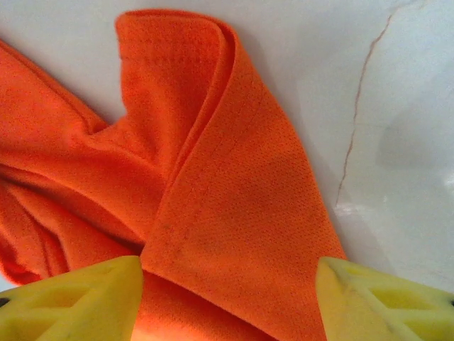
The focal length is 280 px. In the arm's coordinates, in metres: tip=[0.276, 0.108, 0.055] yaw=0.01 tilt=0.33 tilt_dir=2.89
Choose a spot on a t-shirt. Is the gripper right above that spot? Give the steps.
T-shirt: pixel (213, 177)
Spot straight below the gripper: (249, 229)
Error right in the picture ≈ -0.016 m
Error up in the picture ≈ 0.021 m
Picture right, in the arm's axes = (cos(yaw), sin(yaw)) = (cos(0.01), sin(0.01)) = (1.000, 0.010)
Picture up, in the arm's axes = (-sin(yaw), cos(yaw)) = (-0.010, 1.000)
Move = error right · picture right + error up · picture up = -0.016 · (1.000, 0.010) + 0.021 · (-0.010, 1.000) = (-0.016, 0.021) m
Target = tip + move = (0.276, 0.108) + (-0.016, 0.021) = (0.260, 0.129) m
Distance to move = √((-0.016)² + 0.021²) = 0.026 m
Lined up (within 0.02 m)? 0.026 ≥ 0.02, so no
